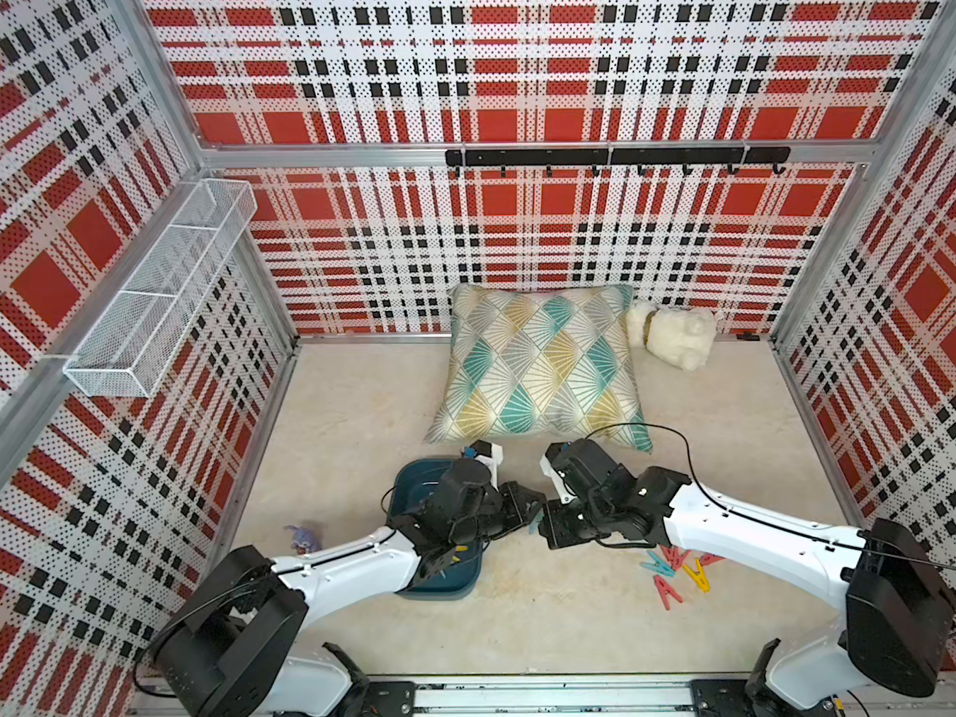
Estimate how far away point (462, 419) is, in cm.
95.1
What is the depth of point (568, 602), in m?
0.845
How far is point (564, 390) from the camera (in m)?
0.941
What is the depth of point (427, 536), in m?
0.660
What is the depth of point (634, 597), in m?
0.851
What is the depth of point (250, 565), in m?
0.461
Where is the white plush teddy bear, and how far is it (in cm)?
(673, 339), 112.5 cm
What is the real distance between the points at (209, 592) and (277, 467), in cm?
59.9
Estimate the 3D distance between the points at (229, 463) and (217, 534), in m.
0.138
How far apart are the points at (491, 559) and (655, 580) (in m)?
0.278
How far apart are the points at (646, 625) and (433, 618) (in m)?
0.342
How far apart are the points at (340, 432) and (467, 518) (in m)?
0.502
